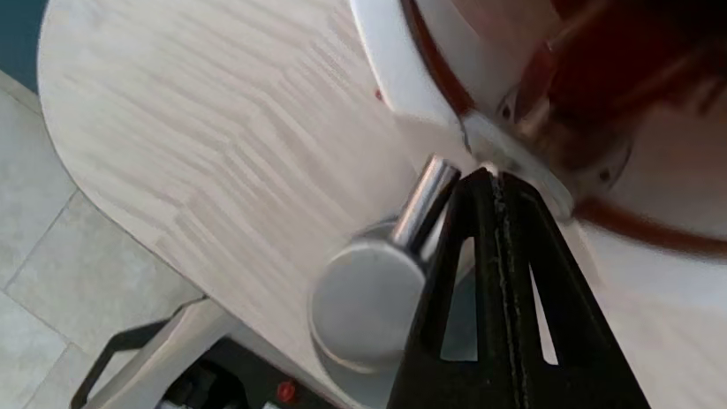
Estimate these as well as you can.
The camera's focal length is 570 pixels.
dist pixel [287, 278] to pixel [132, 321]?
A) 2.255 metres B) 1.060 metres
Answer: B
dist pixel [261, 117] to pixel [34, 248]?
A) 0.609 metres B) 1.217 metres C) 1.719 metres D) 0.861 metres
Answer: B
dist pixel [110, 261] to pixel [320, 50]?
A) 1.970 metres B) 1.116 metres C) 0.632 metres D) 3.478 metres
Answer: B
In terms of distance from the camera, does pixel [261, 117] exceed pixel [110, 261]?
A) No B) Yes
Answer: A
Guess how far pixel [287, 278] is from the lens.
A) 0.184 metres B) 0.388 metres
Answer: B
